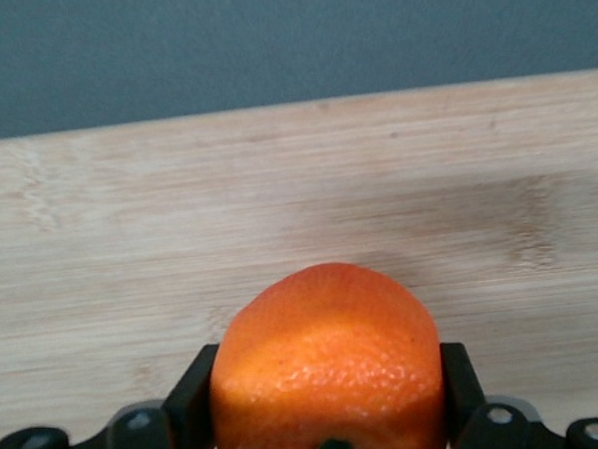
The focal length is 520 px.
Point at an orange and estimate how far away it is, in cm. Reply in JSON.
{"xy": [326, 381], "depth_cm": 11.9}
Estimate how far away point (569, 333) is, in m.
0.204
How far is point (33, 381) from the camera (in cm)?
20.9
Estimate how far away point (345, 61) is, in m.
0.193
